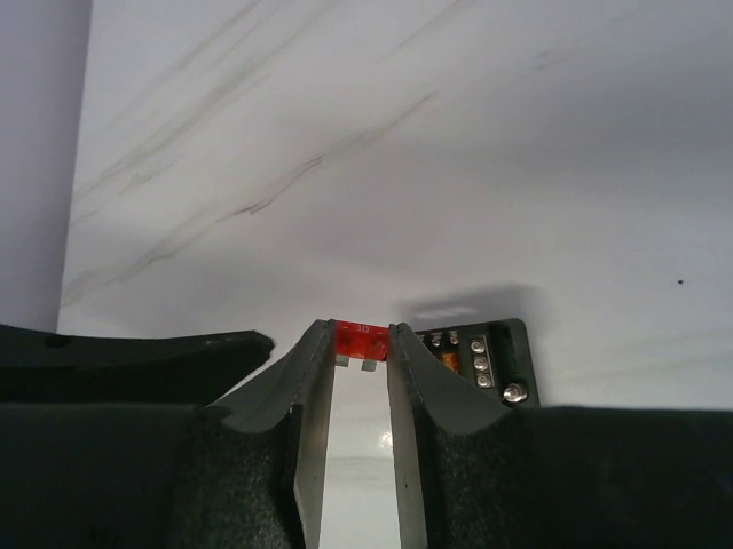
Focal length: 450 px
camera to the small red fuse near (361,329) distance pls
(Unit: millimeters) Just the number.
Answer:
149
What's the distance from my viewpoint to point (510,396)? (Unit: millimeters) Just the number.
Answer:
257
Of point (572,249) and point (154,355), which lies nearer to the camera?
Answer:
point (154,355)
